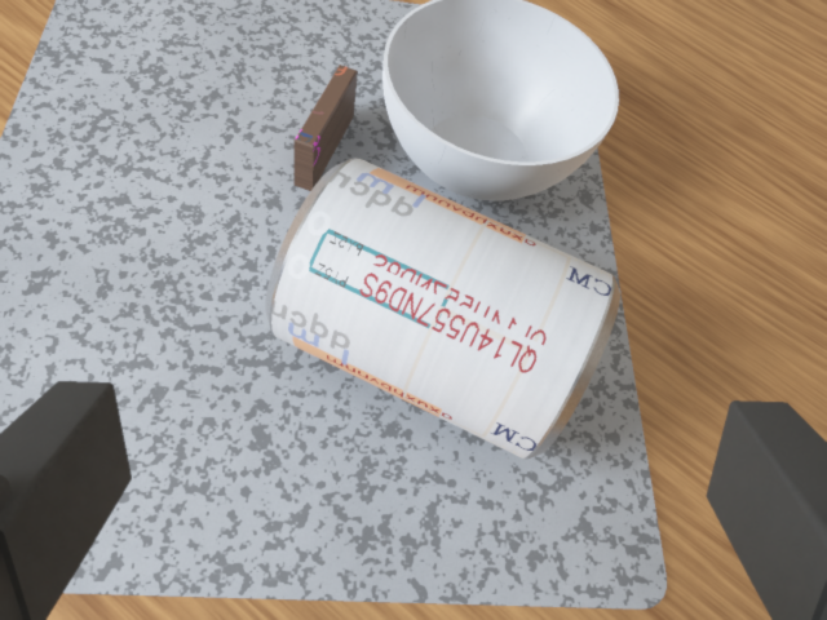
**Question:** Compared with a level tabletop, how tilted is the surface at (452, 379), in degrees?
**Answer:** 63°

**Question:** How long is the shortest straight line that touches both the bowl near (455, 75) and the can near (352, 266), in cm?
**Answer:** 2.2 cm

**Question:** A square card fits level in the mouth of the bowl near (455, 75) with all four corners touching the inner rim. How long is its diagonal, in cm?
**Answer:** 10.0 cm

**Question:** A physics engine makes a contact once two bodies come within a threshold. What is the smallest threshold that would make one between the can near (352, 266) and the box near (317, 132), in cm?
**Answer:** 3.0 cm

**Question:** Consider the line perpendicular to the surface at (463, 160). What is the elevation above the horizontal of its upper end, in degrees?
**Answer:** 3°

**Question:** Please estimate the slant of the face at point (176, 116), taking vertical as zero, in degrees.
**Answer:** 90°

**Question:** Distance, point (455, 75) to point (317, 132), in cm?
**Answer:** 9.0 cm

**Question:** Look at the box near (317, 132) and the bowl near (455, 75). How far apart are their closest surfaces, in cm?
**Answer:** 1.6 cm

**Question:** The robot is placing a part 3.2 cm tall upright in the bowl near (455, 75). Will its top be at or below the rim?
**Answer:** Yes

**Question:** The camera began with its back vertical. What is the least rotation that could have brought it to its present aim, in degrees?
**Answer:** 60°

